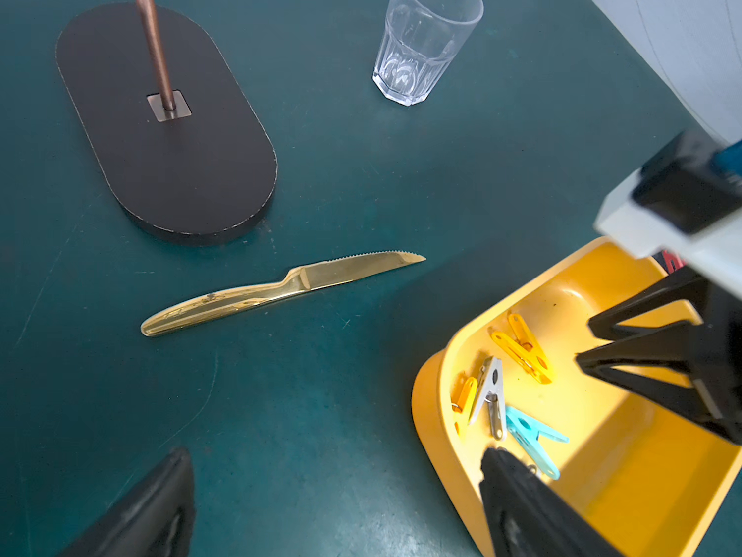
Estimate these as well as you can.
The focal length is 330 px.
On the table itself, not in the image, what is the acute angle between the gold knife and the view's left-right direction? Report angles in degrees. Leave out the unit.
22
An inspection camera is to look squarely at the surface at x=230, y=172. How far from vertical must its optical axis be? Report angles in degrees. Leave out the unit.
2
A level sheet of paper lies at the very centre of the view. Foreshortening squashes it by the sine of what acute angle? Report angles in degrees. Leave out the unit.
60
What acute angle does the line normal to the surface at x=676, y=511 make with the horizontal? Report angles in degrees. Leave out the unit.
3
